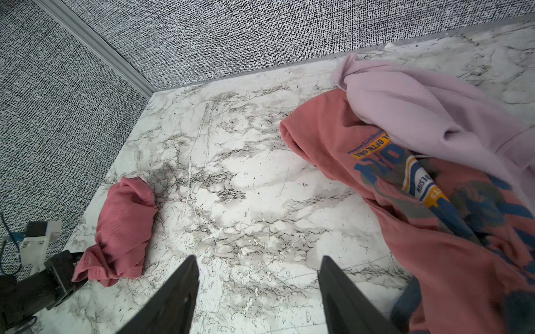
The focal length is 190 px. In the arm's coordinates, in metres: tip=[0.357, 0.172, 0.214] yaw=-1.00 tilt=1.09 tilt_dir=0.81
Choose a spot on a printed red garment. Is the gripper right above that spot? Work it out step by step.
Printed red garment: at (419, 231)
Spot straight below the gripper: (321, 280)
Error right in the picture ~ 0.101 m
Error up in the picture ~ 0.028 m
Picture right, in the arm's axes = (cos(yaw), sin(yaw)) = (cos(-1.00), sin(-1.00)) = (0.540, -0.841)
Picture up, in the arm's axes = (-sin(yaw), cos(yaw)) = (0.841, 0.540)
Move = error right * picture right + error up * picture up = 0.101 * (0.540, -0.841) + 0.028 * (0.841, 0.540) = (0.078, -0.070) m
Target = tip + move = (0.357, 0.172) + (0.078, -0.070) = (0.435, 0.102) m
Distance to move = sqrt(0.078**2 + (-0.070)**2) = 0.105 m
Lined up (within 0.02 m)? 0.105 >= 0.02, so no
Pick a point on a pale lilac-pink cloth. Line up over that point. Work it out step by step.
Pale lilac-pink cloth: at (419, 115)
Spot straight below the gripper: (321, 280)
Error right in the picture ~ 0.124 m
Error up in the picture ~ 0.108 m
Picture right, in the arm's axes = (cos(yaw), sin(yaw)) = (cos(-1.00), sin(-1.00)) = (0.540, -0.841)
Picture up, in the arm's axes = (-sin(yaw), cos(yaw)) = (0.841, 0.540)
Move = error right * picture right + error up * picture up = 0.124 * (0.540, -0.841) + 0.108 * (0.841, 0.540) = (0.158, -0.046) m
Target = tip + move = (0.357, 0.172) + (0.158, -0.046) = (0.515, 0.126) m
Distance to move = sqrt(0.158**2 + (-0.046)**2) = 0.165 m
Lined up to begin with (within 0.02 m)? 0.165 >= 0.02, so no
